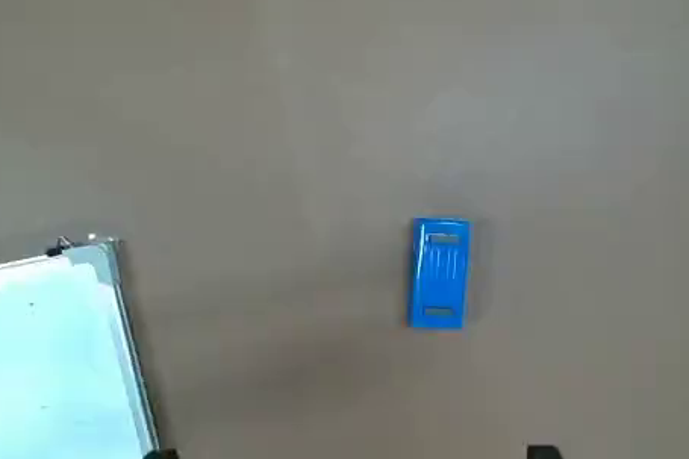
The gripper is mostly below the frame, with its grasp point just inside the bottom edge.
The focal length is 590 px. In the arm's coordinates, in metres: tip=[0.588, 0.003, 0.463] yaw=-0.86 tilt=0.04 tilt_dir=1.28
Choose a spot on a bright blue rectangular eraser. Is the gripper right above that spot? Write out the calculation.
Bright blue rectangular eraser: pixel (441, 241)
Going straight down, the gripper lands at: (395, 263)
Offset right in the image ~ 0.046 m
Offset up in the image ~ 0.025 m
Image right, in the arm's axes = (cos(yaw), sin(yaw)) = (cos(-0.86), sin(-0.86)) = (0.652, -0.758)
Image up, in the arm's axes = (-sin(yaw), cos(yaw)) = (0.758, 0.652)
Move = offset right * image right + offset up * image up = 0.046 * (0.652, -0.758) + 0.025 * (0.758, 0.652) = (0.049, -0.019) m
Target = tip + move = (0.588, 0.003) + (0.049, -0.019) = (0.637, -0.016) m
Distance to move = sqrt(0.049**2 + (-0.019)**2) = 0.053 m
Lined up (within 0.02 m)? 0.053 >= 0.02, so no
